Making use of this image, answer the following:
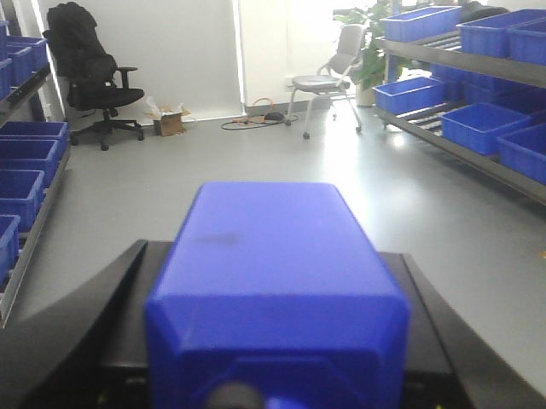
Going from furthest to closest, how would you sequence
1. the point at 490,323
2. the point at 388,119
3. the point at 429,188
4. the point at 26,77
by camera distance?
the point at 388,119 > the point at 429,188 > the point at 26,77 > the point at 490,323

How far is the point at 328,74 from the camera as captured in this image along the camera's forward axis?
3.869 metres

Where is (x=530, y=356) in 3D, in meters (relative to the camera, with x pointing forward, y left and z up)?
(1.369, -0.862, -0.557)

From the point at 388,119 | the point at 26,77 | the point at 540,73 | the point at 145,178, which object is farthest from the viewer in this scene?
the point at 388,119

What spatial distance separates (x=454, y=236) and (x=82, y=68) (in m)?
2.975

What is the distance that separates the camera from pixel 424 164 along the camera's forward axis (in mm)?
2852

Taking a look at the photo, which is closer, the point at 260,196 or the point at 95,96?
the point at 260,196

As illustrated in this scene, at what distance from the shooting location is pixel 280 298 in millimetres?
70

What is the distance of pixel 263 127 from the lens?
3.809 metres

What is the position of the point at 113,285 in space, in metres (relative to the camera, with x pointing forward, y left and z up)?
(0.088, 0.031, -0.021)

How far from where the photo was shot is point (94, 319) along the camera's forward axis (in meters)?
0.075

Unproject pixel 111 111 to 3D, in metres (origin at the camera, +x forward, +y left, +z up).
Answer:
(3.632, 1.305, 0.635)

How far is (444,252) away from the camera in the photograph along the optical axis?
1.917 metres

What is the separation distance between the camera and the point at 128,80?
12.188ft

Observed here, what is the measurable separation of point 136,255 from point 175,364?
0.142 feet

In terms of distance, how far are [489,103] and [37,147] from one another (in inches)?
106.63

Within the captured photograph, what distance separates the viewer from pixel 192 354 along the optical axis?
62 millimetres

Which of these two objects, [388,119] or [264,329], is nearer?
[264,329]

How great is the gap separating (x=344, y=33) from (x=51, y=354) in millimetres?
3836

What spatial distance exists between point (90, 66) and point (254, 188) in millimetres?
3666

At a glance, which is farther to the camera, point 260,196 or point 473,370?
point 260,196

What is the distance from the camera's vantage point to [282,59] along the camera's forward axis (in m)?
4.005
